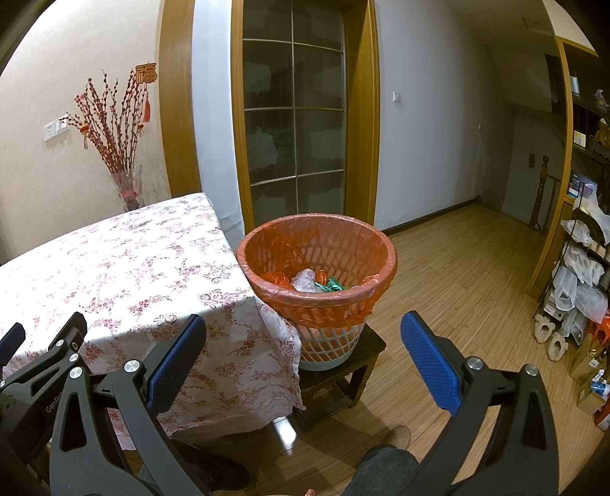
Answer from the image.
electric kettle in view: no
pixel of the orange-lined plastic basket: (353, 297)
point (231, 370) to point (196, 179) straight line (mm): 999
